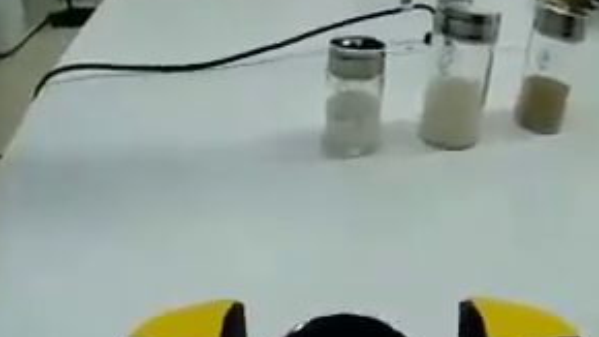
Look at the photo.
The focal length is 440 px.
Counting the seasoning bottle @ [463, 36] and the shiny metal lid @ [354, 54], how many lie further right in the image than the shiny metal lid: one or none?
a) none
b) one
b
On the horizontal interval spanning the centers of the seasoning bottle @ [463, 36] and the shiny metal lid, which end, right or left, is the seasoning bottle @ [463, 36] at?
a) left
b) right
b
